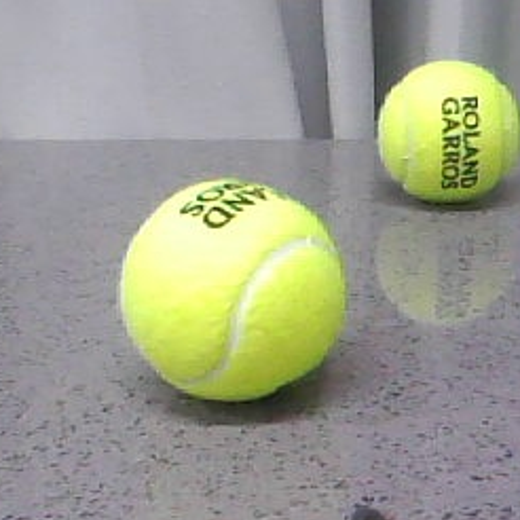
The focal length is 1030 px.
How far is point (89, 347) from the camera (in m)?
0.369
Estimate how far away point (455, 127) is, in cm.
48.3
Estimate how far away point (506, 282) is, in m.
0.422
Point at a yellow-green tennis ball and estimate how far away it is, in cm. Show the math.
Pixel: (235, 275)
Edge pixels: (133, 341), (328, 236)
Size in the image = √((328 - 133)² + (341 - 236)²) = 221 px
True size ≈ 6.6 cm
Distance from the camera = focal length · true size / size in the image = 1030 · 6.6 / 221 = 30.8 cm
